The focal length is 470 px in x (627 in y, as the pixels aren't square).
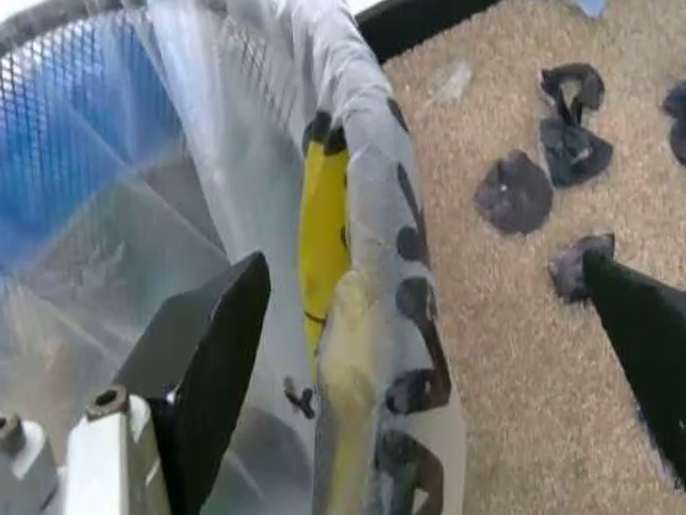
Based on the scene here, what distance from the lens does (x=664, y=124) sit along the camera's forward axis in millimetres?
381

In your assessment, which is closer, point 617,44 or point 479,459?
point 479,459

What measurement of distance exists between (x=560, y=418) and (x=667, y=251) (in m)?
0.134

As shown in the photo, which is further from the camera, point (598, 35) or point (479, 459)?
point (598, 35)

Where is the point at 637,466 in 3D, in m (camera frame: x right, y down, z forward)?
(0.191, 0.101, 0.287)

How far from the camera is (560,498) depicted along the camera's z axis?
294 mm

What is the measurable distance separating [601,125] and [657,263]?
0.110 metres

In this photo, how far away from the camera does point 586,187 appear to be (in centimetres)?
37.9

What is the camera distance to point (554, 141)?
40.6 centimetres

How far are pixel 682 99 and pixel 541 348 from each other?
21.8 centimetres

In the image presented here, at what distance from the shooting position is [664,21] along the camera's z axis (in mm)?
421

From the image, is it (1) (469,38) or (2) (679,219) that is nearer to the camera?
(2) (679,219)

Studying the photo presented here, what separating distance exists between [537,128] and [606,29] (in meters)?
0.112

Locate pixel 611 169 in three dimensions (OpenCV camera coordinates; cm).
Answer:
(22.6, -5.6, 38.0)

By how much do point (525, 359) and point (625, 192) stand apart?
5.52 inches

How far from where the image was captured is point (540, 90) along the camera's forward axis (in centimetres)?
43.1

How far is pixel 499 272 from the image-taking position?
0.369 m

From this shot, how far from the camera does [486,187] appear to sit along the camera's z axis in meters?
0.404

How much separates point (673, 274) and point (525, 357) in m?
0.121

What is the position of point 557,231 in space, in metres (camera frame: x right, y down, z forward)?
(0.175, -0.016, 0.370)

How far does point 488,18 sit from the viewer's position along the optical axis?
485 mm
